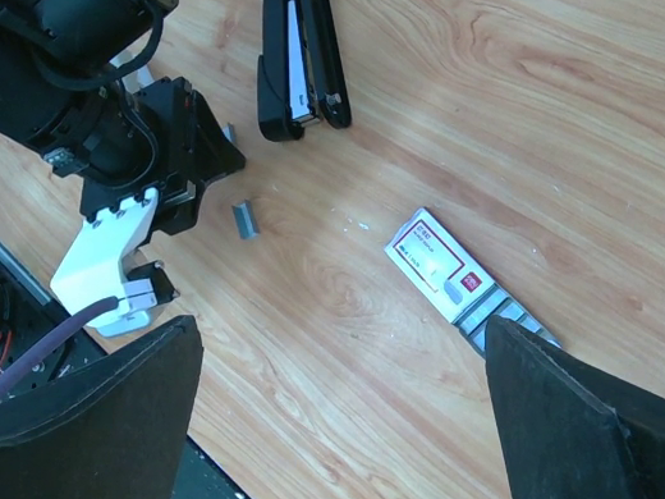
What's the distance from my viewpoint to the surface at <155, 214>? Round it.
33 centimetres
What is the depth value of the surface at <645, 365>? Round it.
30 centimetres
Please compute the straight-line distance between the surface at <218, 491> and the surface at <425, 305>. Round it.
21 centimetres
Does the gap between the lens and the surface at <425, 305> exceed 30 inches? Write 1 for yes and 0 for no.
0
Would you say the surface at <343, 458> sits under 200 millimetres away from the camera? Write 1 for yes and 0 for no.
0
